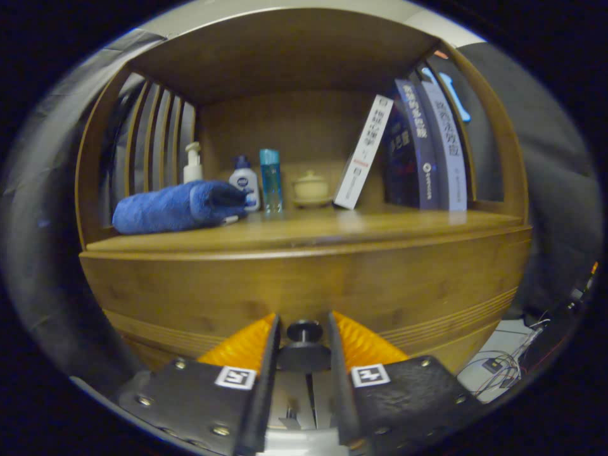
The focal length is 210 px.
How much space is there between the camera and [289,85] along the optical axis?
41.1 cm

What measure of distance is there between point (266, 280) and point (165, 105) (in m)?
0.467

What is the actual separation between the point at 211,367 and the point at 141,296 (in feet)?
0.477

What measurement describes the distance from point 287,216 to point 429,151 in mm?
250

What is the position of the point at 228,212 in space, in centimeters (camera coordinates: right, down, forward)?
(-10.0, -2.4, 26.4)

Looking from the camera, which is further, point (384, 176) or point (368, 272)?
point (384, 176)

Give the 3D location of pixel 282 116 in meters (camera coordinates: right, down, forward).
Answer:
(-0.056, -0.327, 0.454)

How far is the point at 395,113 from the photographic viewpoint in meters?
0.296

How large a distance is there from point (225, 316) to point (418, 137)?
1.184 ft

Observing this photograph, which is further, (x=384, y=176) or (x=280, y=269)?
(x=384, y=176)

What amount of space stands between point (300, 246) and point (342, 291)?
48mm

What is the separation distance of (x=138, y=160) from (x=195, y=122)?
0.836ft

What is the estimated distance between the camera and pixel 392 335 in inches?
5.84

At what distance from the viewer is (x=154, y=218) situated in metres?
0.197

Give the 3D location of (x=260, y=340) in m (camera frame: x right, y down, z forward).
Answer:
(-0.026, 0.075, 0.102)

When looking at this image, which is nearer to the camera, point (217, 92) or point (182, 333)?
point (182, 333)

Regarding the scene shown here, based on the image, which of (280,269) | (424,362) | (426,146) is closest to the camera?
(424,362)

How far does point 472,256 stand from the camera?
14.0cm

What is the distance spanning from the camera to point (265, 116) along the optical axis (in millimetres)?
452

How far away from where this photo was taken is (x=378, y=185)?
484mm

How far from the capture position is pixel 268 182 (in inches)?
15.89

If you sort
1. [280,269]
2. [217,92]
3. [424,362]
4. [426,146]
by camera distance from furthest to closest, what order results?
[217,92], [426,146], [280,269], [424,362]

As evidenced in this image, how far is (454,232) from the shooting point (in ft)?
0.467
